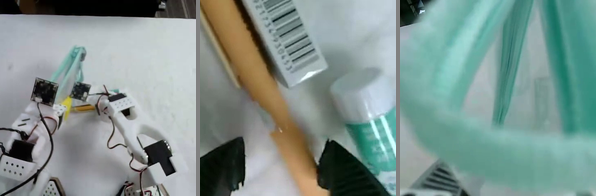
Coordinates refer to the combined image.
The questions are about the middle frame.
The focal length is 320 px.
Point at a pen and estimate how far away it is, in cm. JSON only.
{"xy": [240, 53], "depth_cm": 12.7}
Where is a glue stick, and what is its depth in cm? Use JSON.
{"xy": [382, 139], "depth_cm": 12.9}
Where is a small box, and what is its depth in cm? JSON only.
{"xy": [271, 6], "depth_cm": 12.0}
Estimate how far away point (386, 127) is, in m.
0.127
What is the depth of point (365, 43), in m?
0.145
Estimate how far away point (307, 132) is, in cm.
15.2
